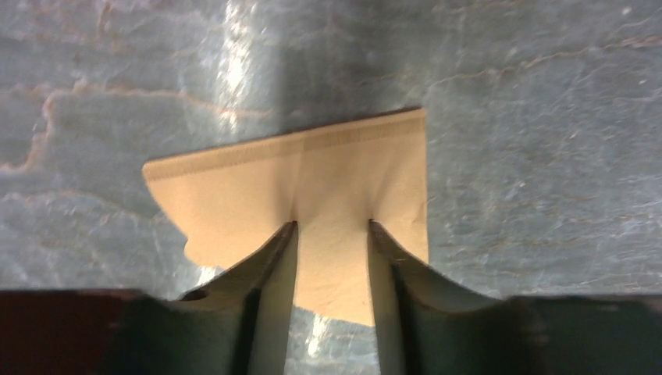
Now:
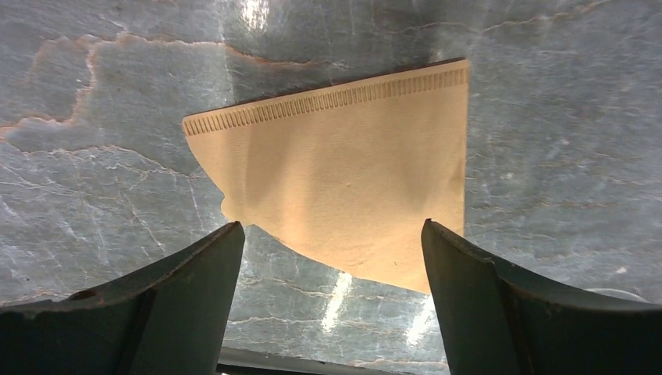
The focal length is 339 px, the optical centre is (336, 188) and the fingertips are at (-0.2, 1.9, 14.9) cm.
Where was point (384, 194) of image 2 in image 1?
[349, 236]
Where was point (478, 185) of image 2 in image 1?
[441, 226]
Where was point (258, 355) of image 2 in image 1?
out of view
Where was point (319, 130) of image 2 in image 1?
[281, 175]
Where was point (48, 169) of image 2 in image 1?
[1, 215]
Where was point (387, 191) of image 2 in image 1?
[352, 233]
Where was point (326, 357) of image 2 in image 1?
out of view
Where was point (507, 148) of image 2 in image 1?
[467, 190]
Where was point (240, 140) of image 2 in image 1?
[202, 184]
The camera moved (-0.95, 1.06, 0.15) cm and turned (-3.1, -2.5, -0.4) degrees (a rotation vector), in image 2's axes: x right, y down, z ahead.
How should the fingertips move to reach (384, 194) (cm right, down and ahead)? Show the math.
Same point in image 1: (349, 236)
Lens distortion: small
Corrected for the turn = (349, 236) rotated by (3.1, 2.5, 0.4) degrees = (363, 218)
Parallax in y = 218 − 194 = 24 px
Pixels from centre = 218 − 188 = 30 px
Depth = (focal length × move down − pixels from centre × move ahead) / parallax = (339 × 1.06 − 30 × 0.15) / 24 = (359.34 − 4.5) / 24 = 354.84 / 24 = 14.8 cm
Right of the camera = (x − centre x) × depth / focal length = (384 − 336) × 14.8 / 339 = 2.1 cm
Down from the camera = (y − centre y) × depth / focal length = (194 − 188) × 14.8 / 339 = 0.3 cm
From the fingertips = (right, down, depth) − fingertips = (2.1, 0.3, 14.8) − (-0.2, 1.9, 14.9) = (2.3, -1.6, -0.1) cm
If I closed now, would that point be between the fingertips? maybe
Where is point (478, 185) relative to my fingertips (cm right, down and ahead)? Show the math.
Same point in image 1: (441, 226)
Lens distortion: small
Corrected for the turn = (441, 226) rotated by (3.1, 2.5, 0.4) degrees = (457, 209)
Parallax in y = 209 − 185 = 24 px
Pixels from centre = 209 − 188 = 21 px
Depth = (focal length × move down − pixels from centre × move ahead) / parallax = (339 × 1.06 − 21 × 0.15) / 24 = (359.34 − 3.15) / 24 = 356.19 / 24 = 14.8 cm
Right of the camera = (x − centre x) × depth / focal length = (478 − 336) × 14.8 / 339 = 6.2 cm
Down from the camera = (y − centre y) × depth / focal length = (185 − 188) × 14.8 / 339 = -0.1 cm
From the fingertips = (right, down, depth) − fingertips = (6.2, -0.1, 14.8) − (-0.2, 1.9, 14.9) = (6.4, -2.0, -0.1) cm
If I closed now, would that point be between the fingertips? no
